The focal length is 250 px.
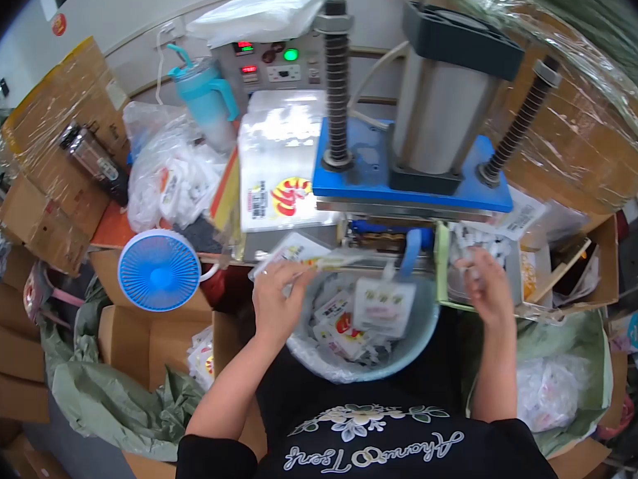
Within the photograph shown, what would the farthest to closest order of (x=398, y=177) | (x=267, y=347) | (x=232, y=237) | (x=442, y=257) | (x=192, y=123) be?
(x=192, y=123) > (x=232, y=237) > (x=442, y=257) > (x=267, y=347) > (x=398, y=177)

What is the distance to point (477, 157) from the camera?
0.26 m

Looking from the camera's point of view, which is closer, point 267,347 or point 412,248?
point 267,347

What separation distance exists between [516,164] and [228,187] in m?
0.51

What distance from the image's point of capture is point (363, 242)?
0.44m

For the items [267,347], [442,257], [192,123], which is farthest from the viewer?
[192,123]

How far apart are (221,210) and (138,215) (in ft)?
0.87

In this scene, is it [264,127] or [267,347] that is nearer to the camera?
[267,347]

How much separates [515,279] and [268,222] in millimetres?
494

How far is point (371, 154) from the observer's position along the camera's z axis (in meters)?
0.27

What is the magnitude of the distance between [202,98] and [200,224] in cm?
30.1

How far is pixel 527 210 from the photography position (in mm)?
328

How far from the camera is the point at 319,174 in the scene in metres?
0.26

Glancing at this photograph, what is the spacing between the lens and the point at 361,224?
1.430 ft

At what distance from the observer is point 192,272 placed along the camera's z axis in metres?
0.44

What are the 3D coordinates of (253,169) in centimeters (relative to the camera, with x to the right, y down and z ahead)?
(-13.4, -14.3, 49.3)

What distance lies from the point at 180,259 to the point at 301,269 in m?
0.24

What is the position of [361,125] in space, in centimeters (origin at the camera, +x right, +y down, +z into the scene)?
(5.1, -14.3, 29.0)

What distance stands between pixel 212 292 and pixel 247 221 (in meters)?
0.42

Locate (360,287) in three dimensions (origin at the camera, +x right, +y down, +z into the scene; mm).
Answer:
(79, 90, 469)

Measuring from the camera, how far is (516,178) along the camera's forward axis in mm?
303

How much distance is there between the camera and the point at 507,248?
15.83 inches

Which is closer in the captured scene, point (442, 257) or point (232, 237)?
point (442, 257)
